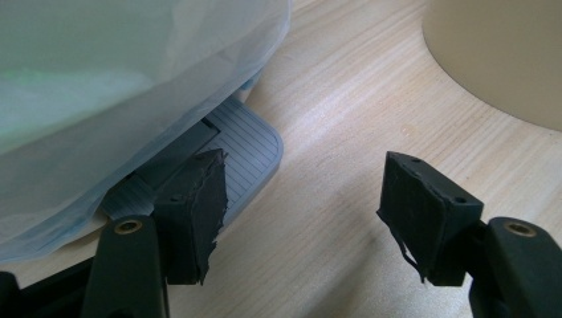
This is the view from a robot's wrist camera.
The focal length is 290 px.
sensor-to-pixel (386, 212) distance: 9.3 centimeters
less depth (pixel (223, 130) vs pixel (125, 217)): pixel (125, 217)
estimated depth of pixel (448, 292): 10.5 centimeters
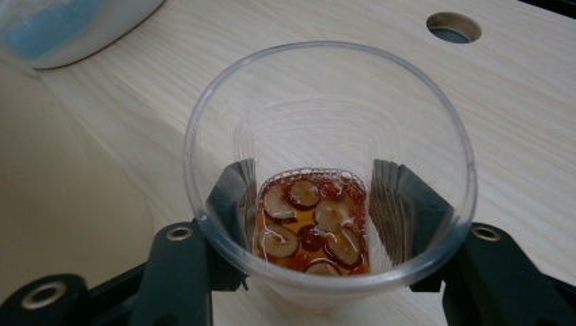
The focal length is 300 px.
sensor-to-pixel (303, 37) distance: 27.0 centimeters
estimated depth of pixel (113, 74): 24.7 centimeters
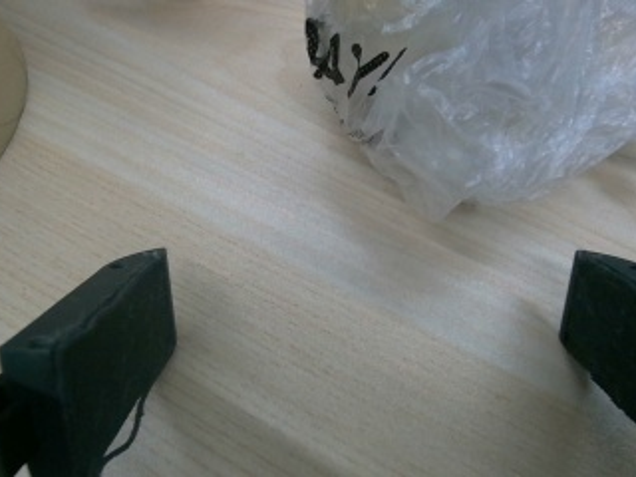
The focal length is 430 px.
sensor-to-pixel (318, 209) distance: 11.6 centimeters
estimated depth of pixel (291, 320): 10.2 centimeters
